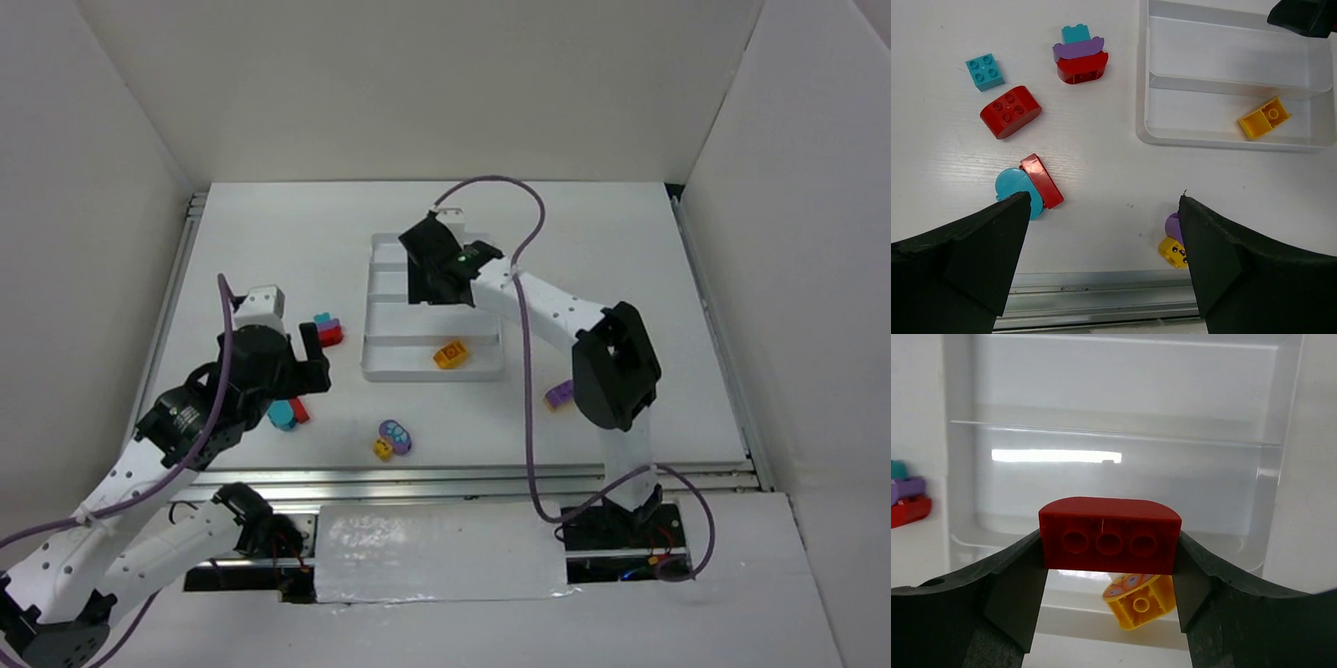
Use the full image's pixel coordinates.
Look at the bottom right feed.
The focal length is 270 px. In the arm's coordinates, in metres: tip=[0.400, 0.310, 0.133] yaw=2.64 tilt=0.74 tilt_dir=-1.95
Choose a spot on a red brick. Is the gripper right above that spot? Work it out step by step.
Red brick: at (1109, 532)
Spot straight below the gripper: (1109, 533)
Offset right in the picture ~ 0.004 m
Offset up in the picture ~ 0.008 m
Picture right, in the arm's axes = (cos(yaw), sin(yaw)) = (cos(2.64), sin(2.64)) = (-0.877, 0.481)
Picture up, in the arm's axes = (-sin(yaw), cos(yaw)) = (-0.481, -0.877)
Move = offset right * picture right + offset up * picture up = 0.004 * (-0.877, 0.481) + 0.008 * (-0.481, -0.877) = (-0.007, -0.005) m
Goal = tip + move = (0.400, 0.310) + (-0.007, -0.005) = (0.393, 0.305) m
Length of the move = sqrt((-0.007)**2 + (-0.005)**2) = 0.009 m
Lined up (within 0.02 m)? 0.009 < 0.02, so yes
